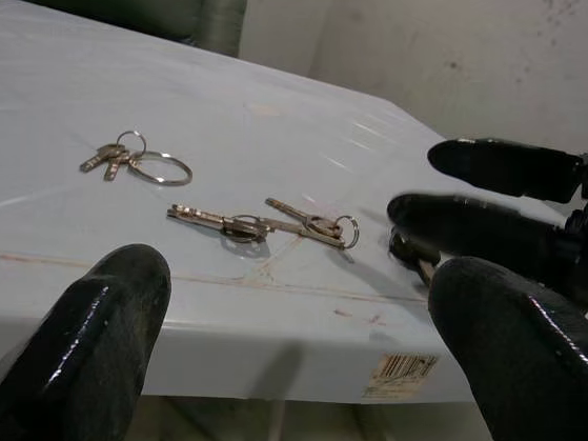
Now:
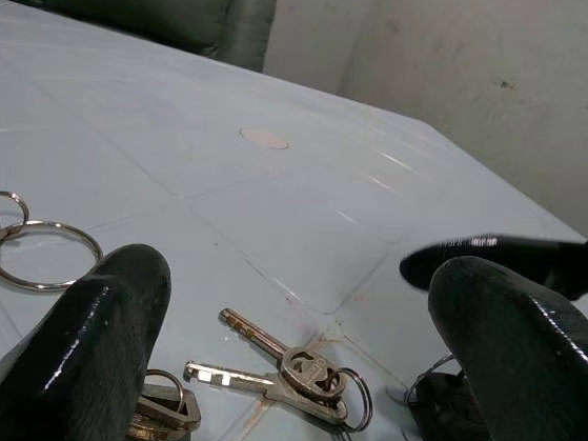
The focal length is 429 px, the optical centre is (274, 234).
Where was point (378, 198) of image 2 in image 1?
[352, 149]
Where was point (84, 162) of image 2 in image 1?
[153, 121]
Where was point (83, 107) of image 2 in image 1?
[130, 87]
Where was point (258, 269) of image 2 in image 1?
[281, 182]
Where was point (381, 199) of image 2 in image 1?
[354, 150]
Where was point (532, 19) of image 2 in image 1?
[473, 8]
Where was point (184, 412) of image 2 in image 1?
[263, 230]
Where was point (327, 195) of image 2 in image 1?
[316, 146]
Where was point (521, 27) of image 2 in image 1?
[464, 15]
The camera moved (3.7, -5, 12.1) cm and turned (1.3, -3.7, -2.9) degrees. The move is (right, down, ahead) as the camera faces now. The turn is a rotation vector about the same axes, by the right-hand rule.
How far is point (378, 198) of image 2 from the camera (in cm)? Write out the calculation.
In image 1: (352, 149)
Lens distortion: small
With the camera's turn undone = (352, 149) rotated by (-1.3, 3.7, 2.9) degrees = (385, 163)
Shift in y = 163 - 198 = -35 px
Pixels from centre = 163 - 234 = -71 px
Depth = (focal length * move down - pixels from centre * move ahead) / shift = (429 * (-5) - (-71) * 12.1) / (-35) = (-2145 - (-859.1)) / (-35) = -1285.9 / (-35) = 36.7 cm
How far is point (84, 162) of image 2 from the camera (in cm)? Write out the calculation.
In image 1: (153, 121)
Lens distortion: small
With the camera's turn undone = (153, 121) rotated by (-1.3, 3.7, 2.9) degrees = (188, 128)
Shift in x = 188 - 84 = 104 px
Pixels from centre = 188 - 274 = -86 px
Depth = (focal length * move right - pixels from centre * move ahead) / shift = (429 * 3.7 - (-86) * 12.1) / 104 = (1587.3 - (-1040.6)) / 104 = 2627.9 / 104 = 25.3 cm
